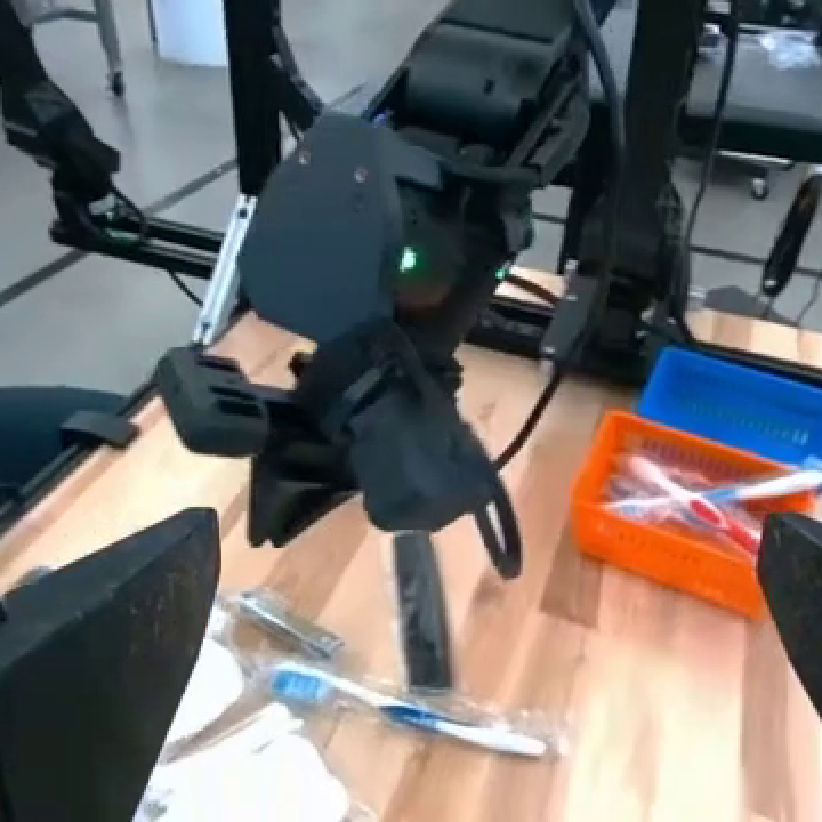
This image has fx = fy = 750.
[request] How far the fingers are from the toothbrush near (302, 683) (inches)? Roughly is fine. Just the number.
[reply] 14
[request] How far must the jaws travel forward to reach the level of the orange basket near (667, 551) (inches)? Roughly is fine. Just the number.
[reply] 13
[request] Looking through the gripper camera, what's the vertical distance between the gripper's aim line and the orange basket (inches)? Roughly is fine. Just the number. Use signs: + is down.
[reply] 8
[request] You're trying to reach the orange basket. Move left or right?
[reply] right
